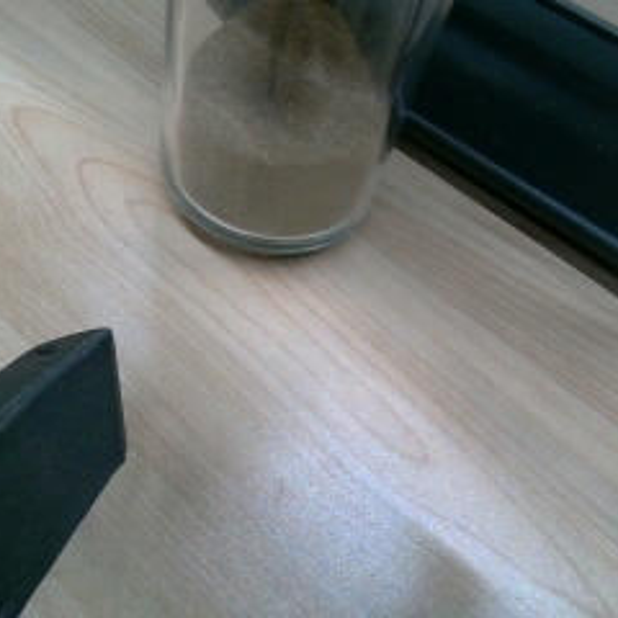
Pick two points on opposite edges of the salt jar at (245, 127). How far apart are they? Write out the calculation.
Real size ≈ 5.6 cm
Edges: (163, 127), (390, 127)
Apparent size = 390 − 163 = 227 px
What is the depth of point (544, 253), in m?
0.19
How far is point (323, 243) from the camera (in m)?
0.15
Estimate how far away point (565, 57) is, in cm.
27.9
